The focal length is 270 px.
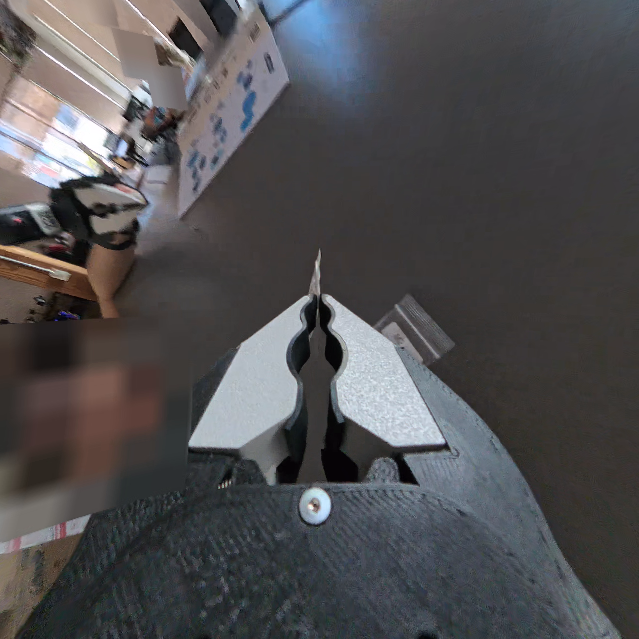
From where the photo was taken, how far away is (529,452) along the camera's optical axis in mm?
106

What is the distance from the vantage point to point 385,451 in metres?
0.064

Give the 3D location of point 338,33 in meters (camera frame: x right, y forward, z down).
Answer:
(0.021, 0.298, -0.318)

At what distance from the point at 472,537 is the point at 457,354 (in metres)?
0.097

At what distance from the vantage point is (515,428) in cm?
11.1

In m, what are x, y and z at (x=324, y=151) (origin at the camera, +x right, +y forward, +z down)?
(0.005, 0.253, -0.158)

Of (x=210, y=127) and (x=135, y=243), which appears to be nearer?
(x=210, y=127)

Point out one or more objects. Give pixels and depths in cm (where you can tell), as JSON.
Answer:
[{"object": "dark table", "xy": [449, 172], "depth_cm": 16.2}, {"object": "small clear plastic bag", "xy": [316, 273]}]

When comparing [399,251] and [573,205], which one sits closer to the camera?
[573,205]

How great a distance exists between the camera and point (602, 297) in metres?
0.105

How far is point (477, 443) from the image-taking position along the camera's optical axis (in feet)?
0.213

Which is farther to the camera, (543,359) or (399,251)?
(399,251)

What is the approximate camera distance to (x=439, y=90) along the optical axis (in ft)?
0.606

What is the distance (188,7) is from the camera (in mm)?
3995

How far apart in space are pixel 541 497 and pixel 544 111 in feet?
0.590

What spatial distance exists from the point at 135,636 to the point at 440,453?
61 mm

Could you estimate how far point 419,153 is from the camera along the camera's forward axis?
18.1cm

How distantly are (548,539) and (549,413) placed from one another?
0.074 meters
